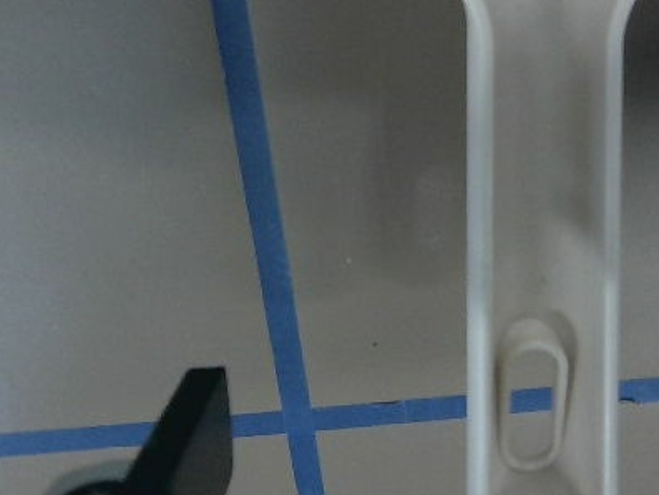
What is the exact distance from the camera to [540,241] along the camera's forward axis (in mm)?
164

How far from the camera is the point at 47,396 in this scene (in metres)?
0.276

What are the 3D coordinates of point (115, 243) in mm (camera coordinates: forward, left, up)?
(250, 66, 2)

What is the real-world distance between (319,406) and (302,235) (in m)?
0.065

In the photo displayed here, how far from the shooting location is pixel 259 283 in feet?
0.830

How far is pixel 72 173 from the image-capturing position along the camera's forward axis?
240 mm

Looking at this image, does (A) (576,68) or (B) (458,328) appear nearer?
(A) (576,68)

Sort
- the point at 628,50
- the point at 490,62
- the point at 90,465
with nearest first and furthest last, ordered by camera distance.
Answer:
1. the point at 490,62
2. the point at 628,50
3. the point at 90,465

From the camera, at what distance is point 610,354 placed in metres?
0.160

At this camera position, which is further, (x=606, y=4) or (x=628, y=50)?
(x=628, y=50)

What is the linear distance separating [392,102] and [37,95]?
10.2 centimetres

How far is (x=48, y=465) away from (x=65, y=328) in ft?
0.190

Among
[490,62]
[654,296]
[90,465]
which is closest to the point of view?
[490,62]

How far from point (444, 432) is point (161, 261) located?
0.113 metres

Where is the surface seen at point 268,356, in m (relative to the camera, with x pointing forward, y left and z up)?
(0.265, 0.020, -0.036)

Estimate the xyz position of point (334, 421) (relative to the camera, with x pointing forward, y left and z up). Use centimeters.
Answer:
(27.5, -0.2, -6.0)

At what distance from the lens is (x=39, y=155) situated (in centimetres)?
23.8

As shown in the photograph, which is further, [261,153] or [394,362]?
[394,362]

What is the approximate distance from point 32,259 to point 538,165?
167 millimetres

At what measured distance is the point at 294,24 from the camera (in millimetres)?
216

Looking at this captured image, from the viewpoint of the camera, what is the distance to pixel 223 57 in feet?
0.726

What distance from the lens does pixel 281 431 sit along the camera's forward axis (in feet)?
0.912

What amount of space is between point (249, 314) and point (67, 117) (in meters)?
0.083
